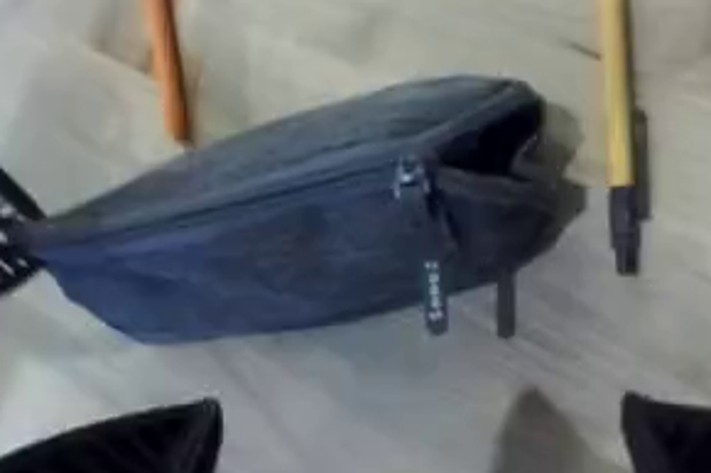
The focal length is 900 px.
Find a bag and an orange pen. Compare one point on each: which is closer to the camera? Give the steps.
Bag: at (381, 204), depth ≈ 31.0 cm
Orange pen: at (163, 35), depth ≈ 43.9 cm
Comparison: 31.0 < 43.9
Closer to the camera: bag
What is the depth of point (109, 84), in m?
0.461
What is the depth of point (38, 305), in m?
0.476
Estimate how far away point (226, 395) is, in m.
0.427
